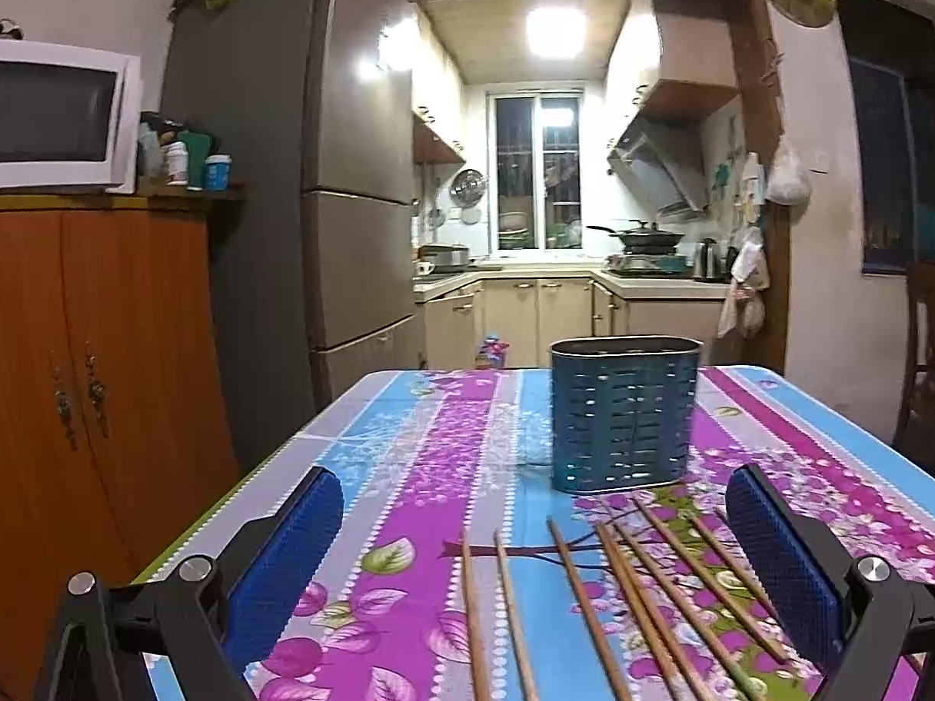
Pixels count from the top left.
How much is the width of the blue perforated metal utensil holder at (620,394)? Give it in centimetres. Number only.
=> 13.7
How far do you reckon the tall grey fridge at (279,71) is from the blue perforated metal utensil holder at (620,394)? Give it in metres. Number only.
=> 1.041
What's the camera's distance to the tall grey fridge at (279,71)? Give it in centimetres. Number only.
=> 87.0
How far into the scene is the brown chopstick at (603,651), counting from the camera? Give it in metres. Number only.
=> 0.239
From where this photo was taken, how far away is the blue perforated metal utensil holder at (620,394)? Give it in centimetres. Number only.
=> 42.6
